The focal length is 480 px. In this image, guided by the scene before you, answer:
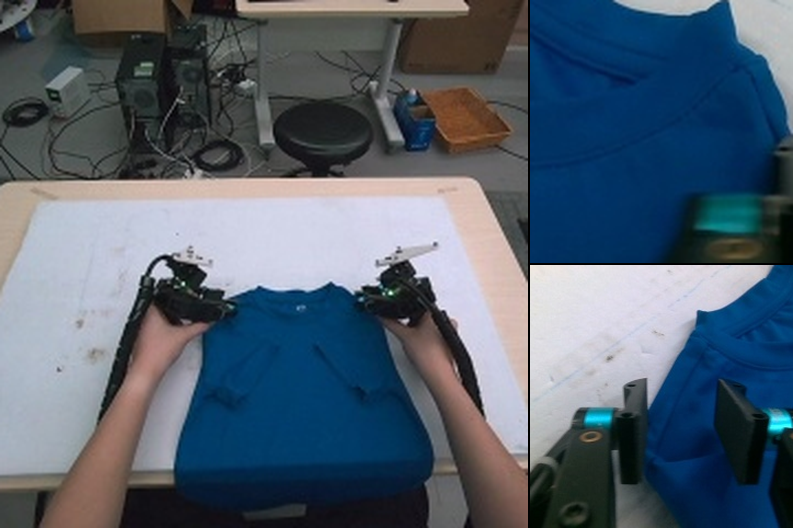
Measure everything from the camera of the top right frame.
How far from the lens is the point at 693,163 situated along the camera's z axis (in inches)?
3.98

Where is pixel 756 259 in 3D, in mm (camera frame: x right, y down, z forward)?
(13, 18, 64)

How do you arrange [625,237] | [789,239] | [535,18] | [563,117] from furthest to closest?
[535,18] > [563,117] > [625,237] > [789,239]

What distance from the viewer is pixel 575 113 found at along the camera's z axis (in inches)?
5.03

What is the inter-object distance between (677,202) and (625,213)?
0.054 ft

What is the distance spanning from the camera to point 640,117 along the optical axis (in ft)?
0.389

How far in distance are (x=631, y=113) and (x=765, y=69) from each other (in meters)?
0.036

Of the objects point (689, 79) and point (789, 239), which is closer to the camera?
point (789, 239)

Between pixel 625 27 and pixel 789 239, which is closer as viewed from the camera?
pixel 789 239

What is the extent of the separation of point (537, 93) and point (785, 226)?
8.4 cm

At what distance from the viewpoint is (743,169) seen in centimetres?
9.7

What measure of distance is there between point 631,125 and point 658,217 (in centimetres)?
2.8

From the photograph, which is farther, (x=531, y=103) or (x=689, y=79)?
(x=531, y=103)

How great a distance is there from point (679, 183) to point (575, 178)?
0.031 metres

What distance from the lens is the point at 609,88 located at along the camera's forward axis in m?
0.131

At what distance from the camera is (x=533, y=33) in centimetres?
14.6

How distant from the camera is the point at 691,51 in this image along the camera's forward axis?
0.358ft

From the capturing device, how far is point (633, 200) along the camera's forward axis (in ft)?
0.357

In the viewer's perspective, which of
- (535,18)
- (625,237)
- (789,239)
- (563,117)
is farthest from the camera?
(535,18)

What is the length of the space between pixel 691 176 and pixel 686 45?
1.24 inches

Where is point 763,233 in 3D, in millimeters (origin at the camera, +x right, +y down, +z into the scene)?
(15, 15, 70)

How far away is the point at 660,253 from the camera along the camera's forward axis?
0.317 ft

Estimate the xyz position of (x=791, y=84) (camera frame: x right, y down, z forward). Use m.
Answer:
(0.035, -0.013, 0.125)
